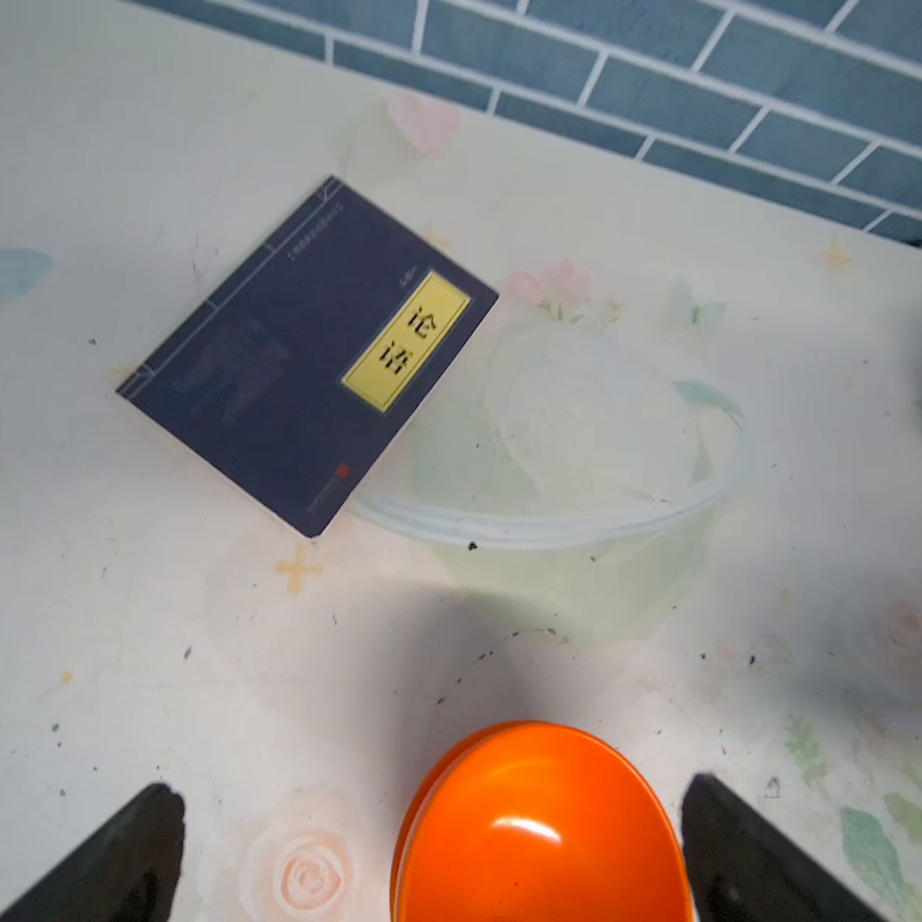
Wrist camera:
The fingertips lie closer to one of the glossy orange bowl at column 535, row 834 and the dark blue book at column 294, row 373: the glossy orange bowl.
